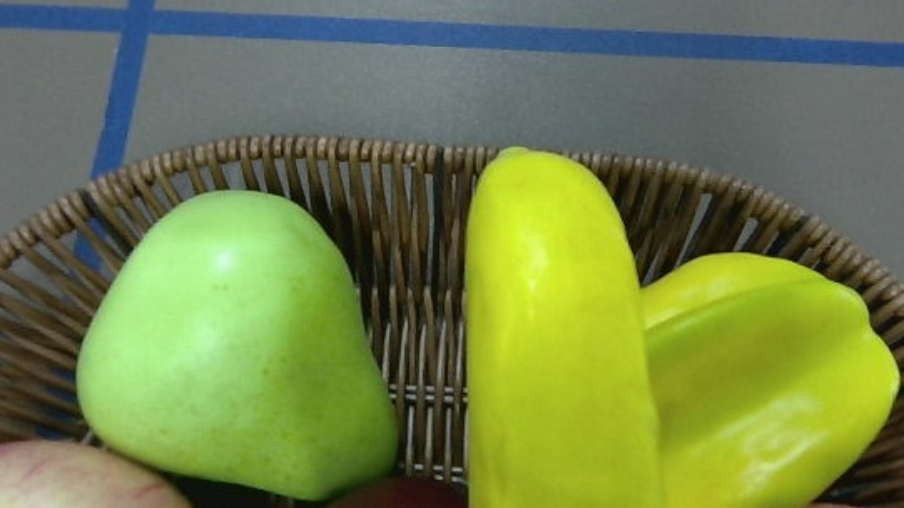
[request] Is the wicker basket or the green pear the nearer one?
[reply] The green pear.
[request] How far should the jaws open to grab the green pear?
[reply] 0.069 metres.
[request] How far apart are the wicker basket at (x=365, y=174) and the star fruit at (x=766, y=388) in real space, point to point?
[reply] 0.128 metres.
